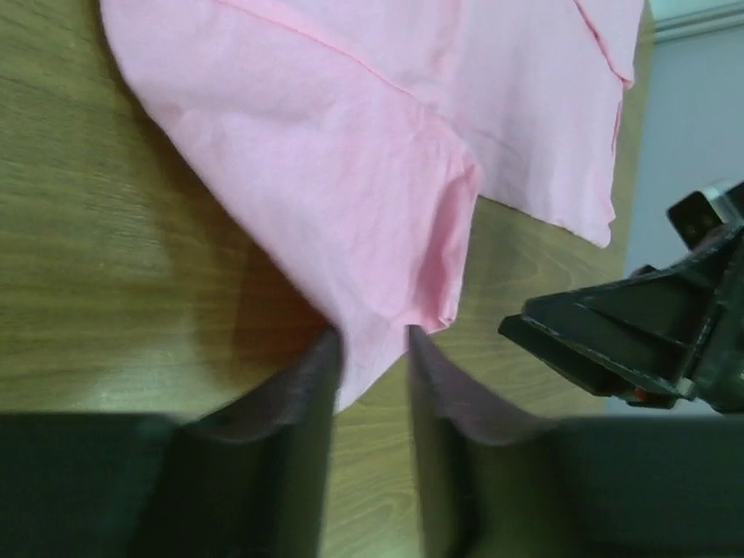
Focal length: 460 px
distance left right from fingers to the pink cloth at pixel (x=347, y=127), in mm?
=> 10 mm left
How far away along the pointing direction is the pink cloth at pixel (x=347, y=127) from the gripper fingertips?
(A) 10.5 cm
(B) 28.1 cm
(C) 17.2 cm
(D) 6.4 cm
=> (A) 10.5 cm
